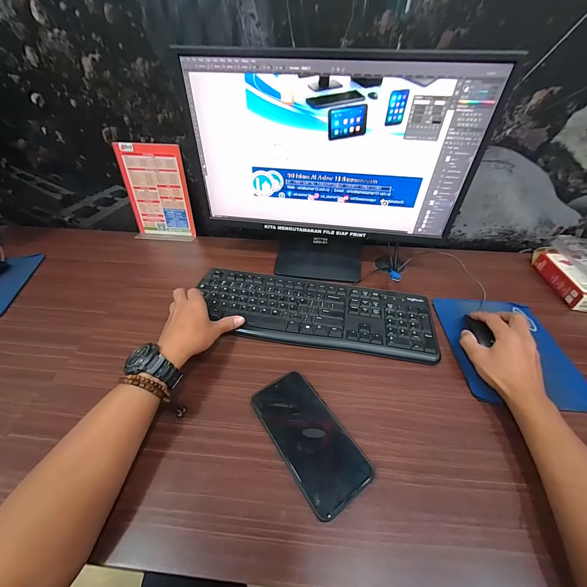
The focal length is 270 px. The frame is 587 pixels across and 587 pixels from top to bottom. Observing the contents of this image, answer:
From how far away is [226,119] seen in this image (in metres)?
0.455

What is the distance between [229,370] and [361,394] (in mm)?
200

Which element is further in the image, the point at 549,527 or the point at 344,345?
the point at 344,345

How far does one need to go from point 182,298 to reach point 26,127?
57.4 centimetres

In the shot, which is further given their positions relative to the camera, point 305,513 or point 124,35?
point 124,35

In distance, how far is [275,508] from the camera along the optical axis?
28.7 centimetres

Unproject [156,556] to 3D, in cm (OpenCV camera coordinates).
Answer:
(-13.3, 25.6, 26.1)

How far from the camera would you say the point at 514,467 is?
1.035ft

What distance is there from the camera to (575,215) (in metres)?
0.615

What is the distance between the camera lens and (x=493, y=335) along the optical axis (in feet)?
1.291

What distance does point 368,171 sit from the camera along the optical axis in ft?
1.550

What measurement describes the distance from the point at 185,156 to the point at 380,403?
0.625 meters

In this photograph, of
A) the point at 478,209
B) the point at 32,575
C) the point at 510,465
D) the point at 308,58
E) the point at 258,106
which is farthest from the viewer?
the point at 478,209

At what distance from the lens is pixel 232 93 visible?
429 mm

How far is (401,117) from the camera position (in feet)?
1.372

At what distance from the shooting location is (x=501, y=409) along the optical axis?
14.31 inches

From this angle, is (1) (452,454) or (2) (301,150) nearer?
(1) (452,454)

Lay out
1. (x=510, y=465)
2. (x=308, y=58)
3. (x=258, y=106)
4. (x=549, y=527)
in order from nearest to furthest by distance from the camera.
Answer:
(x=549, y=527) < (x=510, y=465) < (x=308, y=58) < (x=258, y=106)

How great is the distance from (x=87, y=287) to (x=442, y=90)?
0.747m

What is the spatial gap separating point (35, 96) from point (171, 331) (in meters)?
0.609

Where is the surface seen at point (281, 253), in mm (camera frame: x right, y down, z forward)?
(-28, -95, 630)

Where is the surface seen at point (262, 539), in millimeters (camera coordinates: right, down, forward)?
(-31, 248, 270)

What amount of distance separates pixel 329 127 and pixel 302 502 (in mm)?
525
